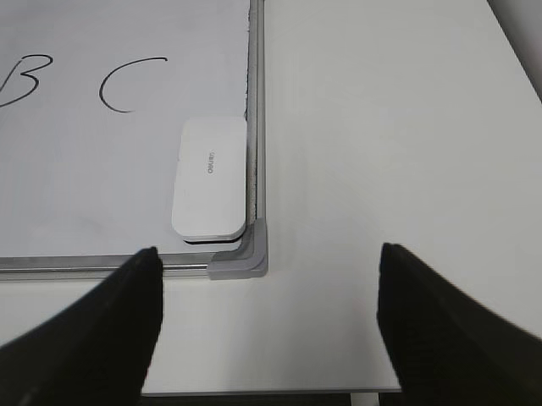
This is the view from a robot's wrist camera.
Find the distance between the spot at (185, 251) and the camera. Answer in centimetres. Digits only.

34.6

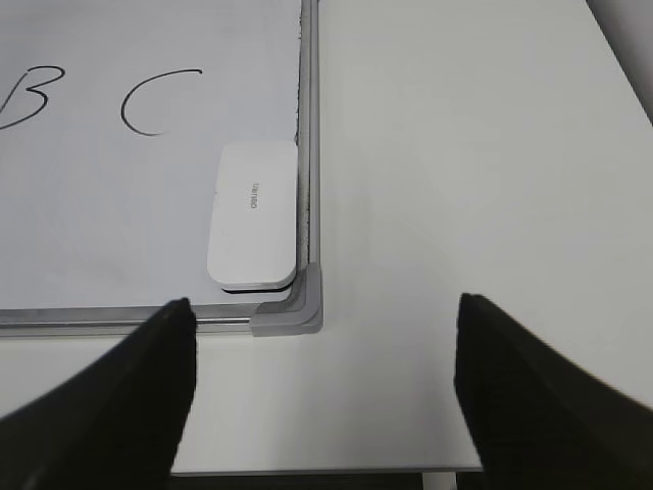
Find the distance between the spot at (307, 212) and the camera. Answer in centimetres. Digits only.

38.9

